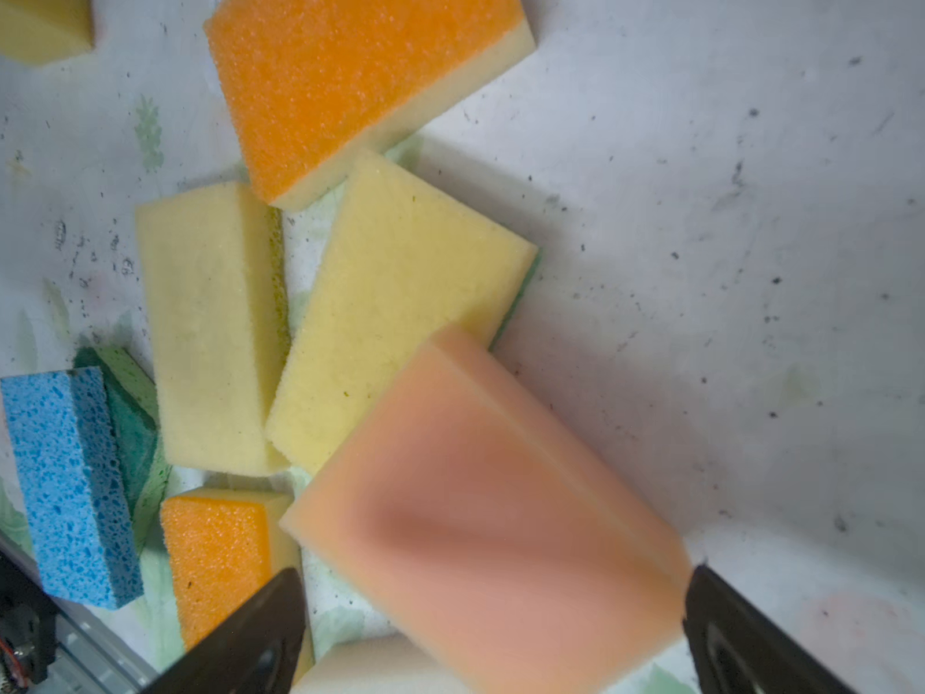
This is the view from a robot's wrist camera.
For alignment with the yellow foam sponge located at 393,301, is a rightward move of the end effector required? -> No
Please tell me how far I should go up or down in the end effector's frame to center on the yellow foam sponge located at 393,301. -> 4.6 cm up
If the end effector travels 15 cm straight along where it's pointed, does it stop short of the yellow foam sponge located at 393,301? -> No
